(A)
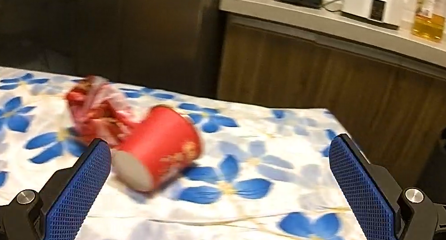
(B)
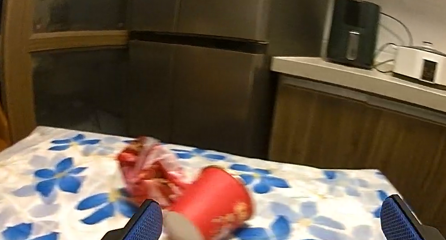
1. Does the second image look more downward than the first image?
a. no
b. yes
a.
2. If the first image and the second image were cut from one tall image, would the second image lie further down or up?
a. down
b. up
b.
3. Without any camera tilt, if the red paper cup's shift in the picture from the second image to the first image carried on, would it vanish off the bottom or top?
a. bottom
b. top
b.
